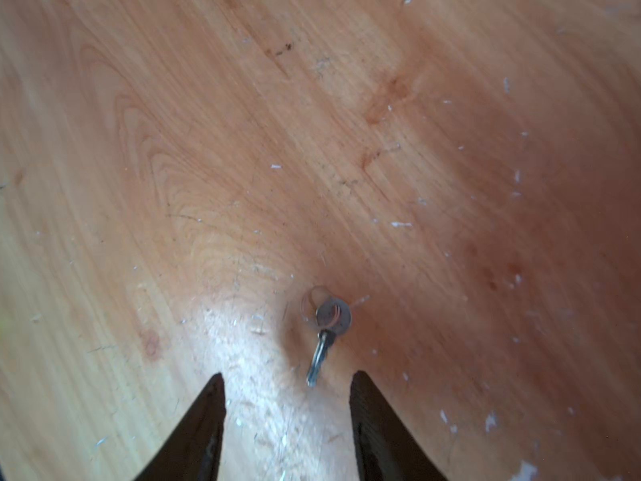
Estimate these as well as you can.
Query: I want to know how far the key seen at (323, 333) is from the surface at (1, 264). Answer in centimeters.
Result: 20.1
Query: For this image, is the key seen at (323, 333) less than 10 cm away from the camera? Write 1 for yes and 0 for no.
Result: 0
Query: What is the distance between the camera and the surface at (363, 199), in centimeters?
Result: 13.3
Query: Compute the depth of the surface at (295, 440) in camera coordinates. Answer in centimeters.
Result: 12.9
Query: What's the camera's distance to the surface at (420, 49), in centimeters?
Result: 13.5
